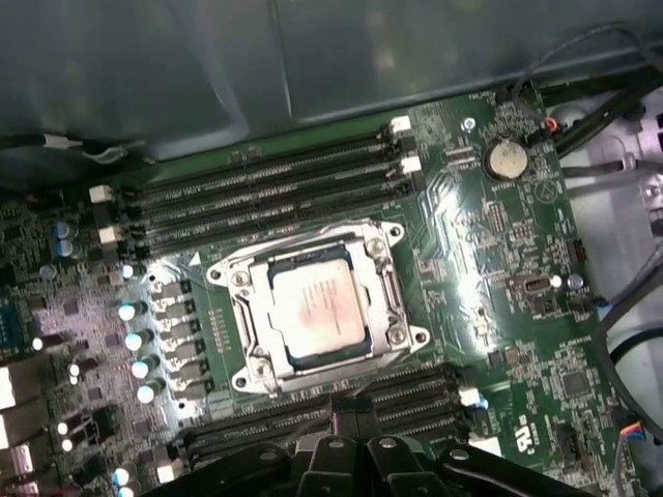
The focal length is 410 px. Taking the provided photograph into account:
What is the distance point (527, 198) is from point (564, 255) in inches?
1.41

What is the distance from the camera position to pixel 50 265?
0.20m

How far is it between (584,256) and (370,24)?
0.532 feet

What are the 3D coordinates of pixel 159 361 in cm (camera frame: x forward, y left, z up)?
(20.6, 8.6, -5.5)

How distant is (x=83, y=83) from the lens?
0.437 ft

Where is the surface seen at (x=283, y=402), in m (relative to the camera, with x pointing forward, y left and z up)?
(0.206, 0.023, -0.075)

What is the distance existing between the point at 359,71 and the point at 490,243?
0.11 metres

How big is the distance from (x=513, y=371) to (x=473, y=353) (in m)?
0.02

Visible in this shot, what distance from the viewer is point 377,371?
21.0 cm

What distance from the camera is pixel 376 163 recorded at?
0.691ft

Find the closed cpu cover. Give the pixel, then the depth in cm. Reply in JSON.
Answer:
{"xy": [384, 284], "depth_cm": 20.7}

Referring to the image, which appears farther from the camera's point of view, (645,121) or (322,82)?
(645,121)

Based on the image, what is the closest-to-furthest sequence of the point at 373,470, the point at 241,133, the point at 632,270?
1. the point at 373,470
2. the point at 241,133
3. the point at 632,270

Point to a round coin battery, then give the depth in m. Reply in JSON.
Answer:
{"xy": [507, 159], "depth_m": 0.211}

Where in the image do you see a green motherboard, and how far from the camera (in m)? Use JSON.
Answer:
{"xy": [488, 269], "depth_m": 0.215}

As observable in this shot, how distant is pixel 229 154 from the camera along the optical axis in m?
0.21

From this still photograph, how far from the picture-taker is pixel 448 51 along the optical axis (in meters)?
0.17

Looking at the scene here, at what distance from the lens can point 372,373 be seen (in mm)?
210

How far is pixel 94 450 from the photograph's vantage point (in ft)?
0.67

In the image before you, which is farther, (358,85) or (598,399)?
(598,399)
